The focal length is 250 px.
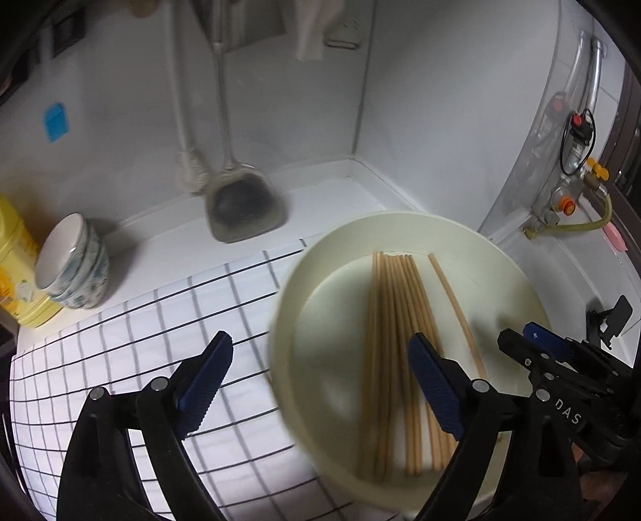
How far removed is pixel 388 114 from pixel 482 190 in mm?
180

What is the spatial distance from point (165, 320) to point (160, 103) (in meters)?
0.257

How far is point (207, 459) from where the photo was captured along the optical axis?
0.511ft

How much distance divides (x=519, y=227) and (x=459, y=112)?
0.306 metres

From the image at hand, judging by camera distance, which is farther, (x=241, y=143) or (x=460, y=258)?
(x=241, y=143)

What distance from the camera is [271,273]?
10.78 inches

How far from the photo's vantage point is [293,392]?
0.183 metres

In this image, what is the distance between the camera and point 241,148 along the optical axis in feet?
1.014

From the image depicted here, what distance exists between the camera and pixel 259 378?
0.212 m

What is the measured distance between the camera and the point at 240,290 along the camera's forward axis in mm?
260

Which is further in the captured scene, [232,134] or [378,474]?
[232,134]

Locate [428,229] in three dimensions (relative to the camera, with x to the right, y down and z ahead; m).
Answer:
(0.127, -0.044, 0.265)

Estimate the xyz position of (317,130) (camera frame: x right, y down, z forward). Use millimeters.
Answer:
(-4, -218, 347)

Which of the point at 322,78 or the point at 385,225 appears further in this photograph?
the point at 322,78

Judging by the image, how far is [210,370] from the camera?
0.083 metres

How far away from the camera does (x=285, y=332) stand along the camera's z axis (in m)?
0.196

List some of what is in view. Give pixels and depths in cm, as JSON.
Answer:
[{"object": "checked cloth", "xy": [160, 321], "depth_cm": 22.8}]

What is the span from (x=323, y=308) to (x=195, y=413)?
179mm
